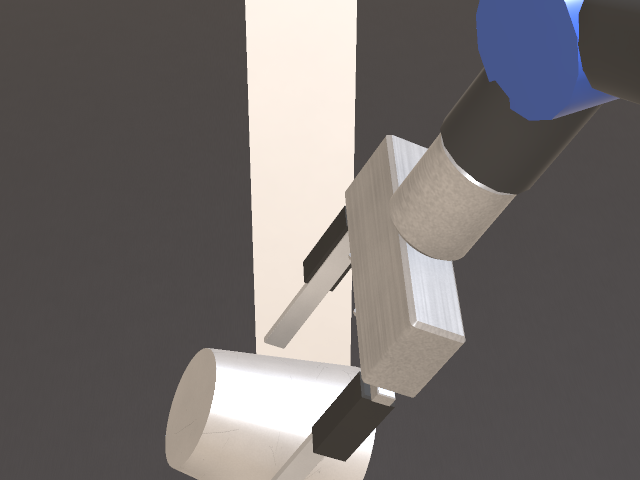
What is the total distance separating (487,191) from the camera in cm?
51.1

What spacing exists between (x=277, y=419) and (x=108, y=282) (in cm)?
191.3

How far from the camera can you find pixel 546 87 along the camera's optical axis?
46.4cm

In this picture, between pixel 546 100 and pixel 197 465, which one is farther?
pixel 197 465

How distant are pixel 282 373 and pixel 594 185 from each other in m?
2.263

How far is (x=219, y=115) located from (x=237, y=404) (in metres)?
2.499

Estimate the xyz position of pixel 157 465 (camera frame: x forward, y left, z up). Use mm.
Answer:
(2057, 259, -359)

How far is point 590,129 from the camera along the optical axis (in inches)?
118.68

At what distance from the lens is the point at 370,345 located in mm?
534

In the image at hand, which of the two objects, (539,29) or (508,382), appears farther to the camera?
(508,382)

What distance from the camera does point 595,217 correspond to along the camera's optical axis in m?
2.688

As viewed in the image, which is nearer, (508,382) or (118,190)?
(508,382)

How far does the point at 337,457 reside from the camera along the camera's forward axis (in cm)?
56.7

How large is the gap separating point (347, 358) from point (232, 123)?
1.779 meters

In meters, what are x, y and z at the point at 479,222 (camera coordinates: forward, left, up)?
(0.525, -0.065, 0.007)

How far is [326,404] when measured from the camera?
623mm

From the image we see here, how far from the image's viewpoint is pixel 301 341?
1304 mm
